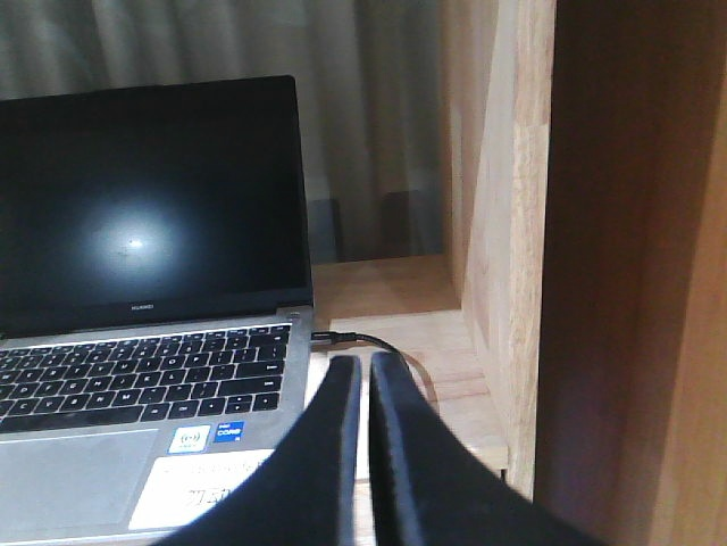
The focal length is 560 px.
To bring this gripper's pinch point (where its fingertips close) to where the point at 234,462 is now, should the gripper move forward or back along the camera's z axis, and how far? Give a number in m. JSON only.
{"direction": "forward", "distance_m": 0.232}

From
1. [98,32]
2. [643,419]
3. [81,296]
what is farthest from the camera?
[98,32]

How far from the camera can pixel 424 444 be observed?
0.082 meters

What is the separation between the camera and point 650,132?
15.12 inches

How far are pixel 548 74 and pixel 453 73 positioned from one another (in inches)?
7.29

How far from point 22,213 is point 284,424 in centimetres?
33.8

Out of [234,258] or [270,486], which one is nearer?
[270,486]

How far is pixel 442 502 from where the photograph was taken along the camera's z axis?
67mm

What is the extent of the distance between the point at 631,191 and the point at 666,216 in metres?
0.030

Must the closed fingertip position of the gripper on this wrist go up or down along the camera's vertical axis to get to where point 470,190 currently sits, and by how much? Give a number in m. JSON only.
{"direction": "up", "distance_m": 0.077}

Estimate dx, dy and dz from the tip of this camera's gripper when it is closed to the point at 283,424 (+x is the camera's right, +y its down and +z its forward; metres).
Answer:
(-0.053, 0.083, 0.255)

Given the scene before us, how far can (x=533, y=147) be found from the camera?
0.911 feet

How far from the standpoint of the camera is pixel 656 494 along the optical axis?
1.476 ft

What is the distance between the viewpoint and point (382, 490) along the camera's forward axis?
0.088 metres

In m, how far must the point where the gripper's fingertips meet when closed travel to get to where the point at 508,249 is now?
0.200

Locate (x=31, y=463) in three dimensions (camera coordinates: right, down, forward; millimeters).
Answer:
(-212, 133, 362)

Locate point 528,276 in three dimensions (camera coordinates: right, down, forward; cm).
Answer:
(8.8, 1.2, 29.9)

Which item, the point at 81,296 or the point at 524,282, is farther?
the point at 81,296

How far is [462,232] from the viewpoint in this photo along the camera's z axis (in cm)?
45.6

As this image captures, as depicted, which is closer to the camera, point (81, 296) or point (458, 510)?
point (458, 510)

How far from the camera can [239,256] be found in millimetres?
511

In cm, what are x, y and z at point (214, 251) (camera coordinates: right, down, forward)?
(-13.5, -0.3, 51.2)

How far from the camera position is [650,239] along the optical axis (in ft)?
1.322

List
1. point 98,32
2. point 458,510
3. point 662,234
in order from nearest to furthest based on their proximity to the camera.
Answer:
point 458,510 < point 662,234 < point 98,32

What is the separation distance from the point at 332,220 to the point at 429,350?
28.1 cm

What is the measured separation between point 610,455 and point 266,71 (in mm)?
527

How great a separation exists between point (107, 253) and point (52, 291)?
63 millimetres
